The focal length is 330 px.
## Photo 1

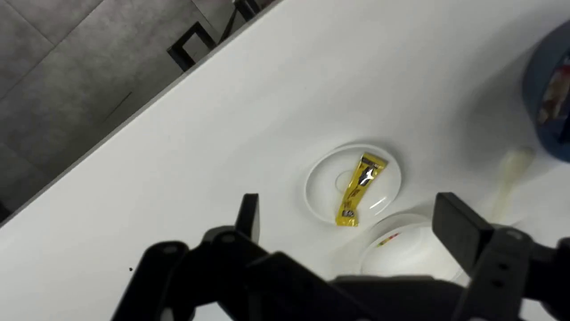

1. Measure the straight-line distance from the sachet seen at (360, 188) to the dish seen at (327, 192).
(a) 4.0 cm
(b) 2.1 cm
a
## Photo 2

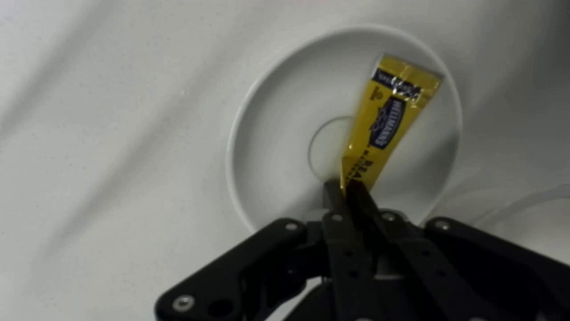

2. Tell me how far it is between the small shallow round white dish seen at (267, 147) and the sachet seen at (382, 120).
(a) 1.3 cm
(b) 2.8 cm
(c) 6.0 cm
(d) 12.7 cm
c
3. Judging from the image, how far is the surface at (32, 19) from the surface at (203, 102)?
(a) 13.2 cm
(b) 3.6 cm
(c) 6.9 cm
c
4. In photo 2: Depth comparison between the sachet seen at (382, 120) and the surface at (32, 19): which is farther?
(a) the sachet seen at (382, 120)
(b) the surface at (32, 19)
a
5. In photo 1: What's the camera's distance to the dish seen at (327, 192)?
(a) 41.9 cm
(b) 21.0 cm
a
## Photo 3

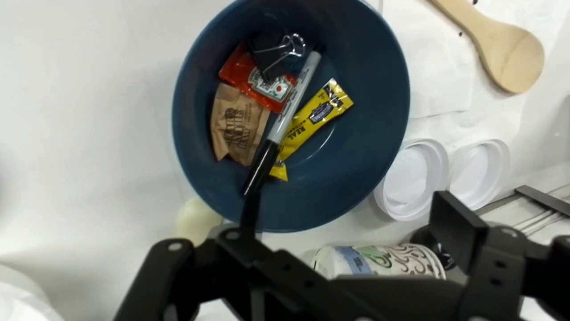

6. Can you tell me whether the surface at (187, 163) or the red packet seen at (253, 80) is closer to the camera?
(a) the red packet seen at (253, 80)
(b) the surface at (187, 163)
b
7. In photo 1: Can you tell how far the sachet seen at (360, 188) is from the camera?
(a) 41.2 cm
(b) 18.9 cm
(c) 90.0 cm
a
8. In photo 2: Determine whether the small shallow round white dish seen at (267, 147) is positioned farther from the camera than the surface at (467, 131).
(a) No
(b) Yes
a
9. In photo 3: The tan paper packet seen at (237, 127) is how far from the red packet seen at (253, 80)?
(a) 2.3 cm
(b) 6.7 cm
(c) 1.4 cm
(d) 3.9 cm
d
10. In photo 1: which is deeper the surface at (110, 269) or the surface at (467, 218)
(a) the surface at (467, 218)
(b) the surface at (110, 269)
b
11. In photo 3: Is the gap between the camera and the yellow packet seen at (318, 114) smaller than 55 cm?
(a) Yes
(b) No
a
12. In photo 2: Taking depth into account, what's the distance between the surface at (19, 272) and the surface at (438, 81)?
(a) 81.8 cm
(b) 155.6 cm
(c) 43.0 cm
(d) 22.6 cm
d
